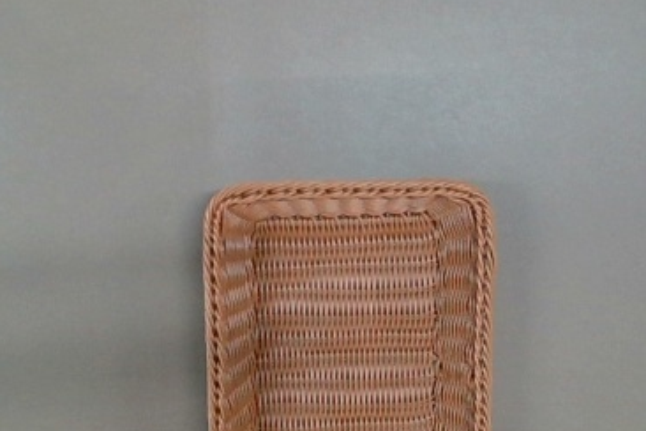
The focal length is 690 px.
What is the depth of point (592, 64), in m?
0.618
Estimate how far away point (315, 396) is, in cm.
64.2
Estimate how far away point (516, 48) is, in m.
0.614
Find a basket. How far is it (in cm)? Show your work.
Location: (350, 288)
Edge pixels: (208, 375), (489, 372)
Apparent size = √((489 - 208)² + (375 - 372)²) = 281 px
Actual size ≈ 24.1 cm
Depth = focal length · actual size / apparent size = 690 · 24.1 / 281 = 59.2 cm
